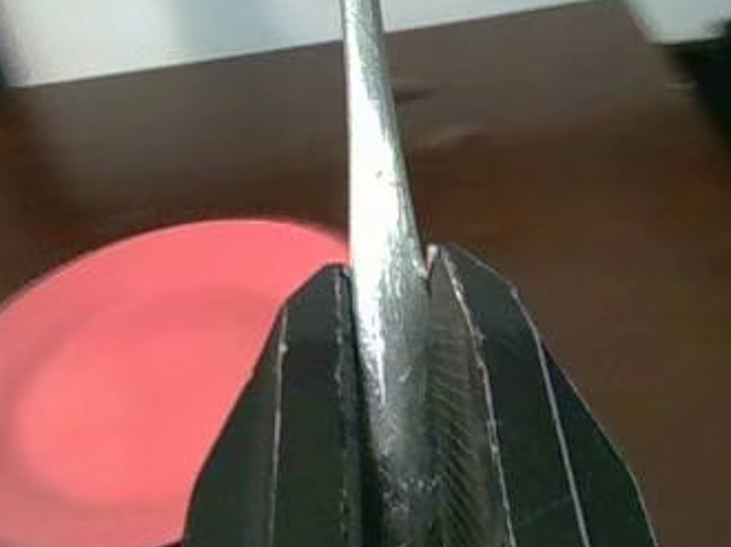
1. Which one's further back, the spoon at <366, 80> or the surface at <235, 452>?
The more distant is the spoon at <366, 80>.
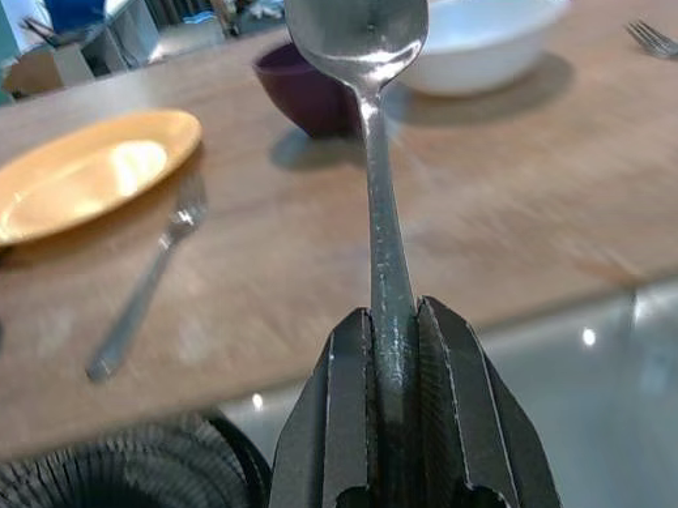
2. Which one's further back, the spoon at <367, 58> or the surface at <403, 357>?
The more distant is the spoon at <367, 58>.
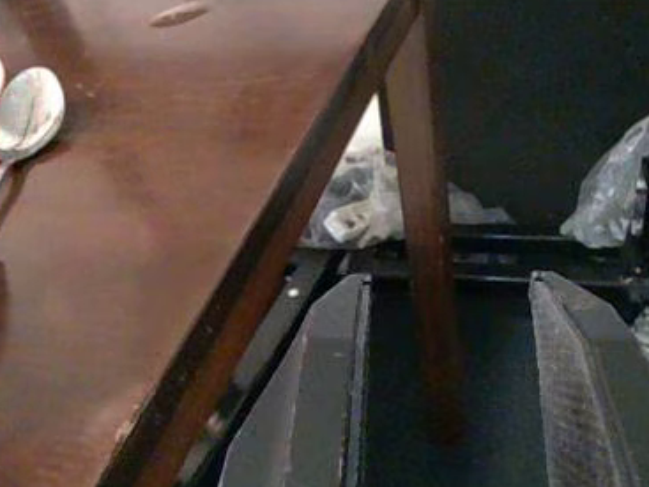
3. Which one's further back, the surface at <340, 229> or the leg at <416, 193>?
The more distant is the surface at <340, 229>.
